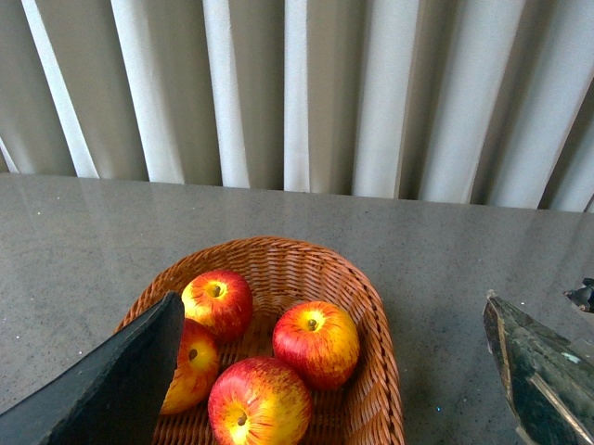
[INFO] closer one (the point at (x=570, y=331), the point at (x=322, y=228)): point at (x=570, y=331)
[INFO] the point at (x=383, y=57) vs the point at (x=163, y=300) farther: point at (x=383, y=57)
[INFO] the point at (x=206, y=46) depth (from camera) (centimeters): 60.3
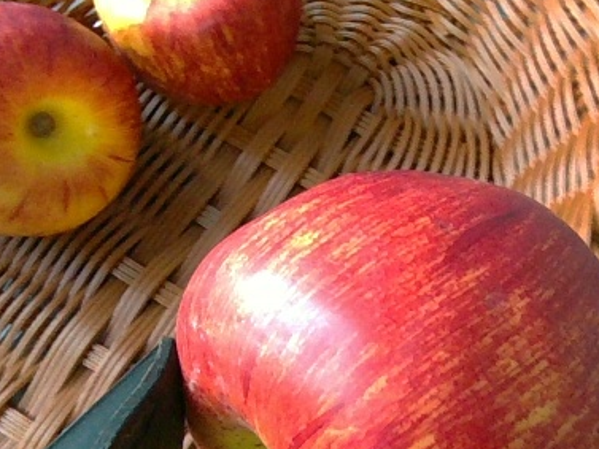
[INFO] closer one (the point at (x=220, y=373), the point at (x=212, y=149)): point at (x=220, y=373)
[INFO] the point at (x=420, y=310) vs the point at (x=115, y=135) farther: point at (x=115, y=135)
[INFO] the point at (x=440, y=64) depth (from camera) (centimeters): 25.6
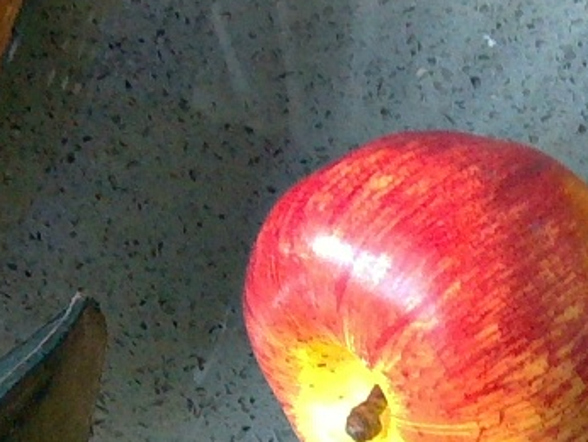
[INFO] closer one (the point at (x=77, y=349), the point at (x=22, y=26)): point at (x=77, y=349)
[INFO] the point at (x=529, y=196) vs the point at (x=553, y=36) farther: point at (x=553, y=36)
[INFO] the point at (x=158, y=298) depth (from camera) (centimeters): 17.6
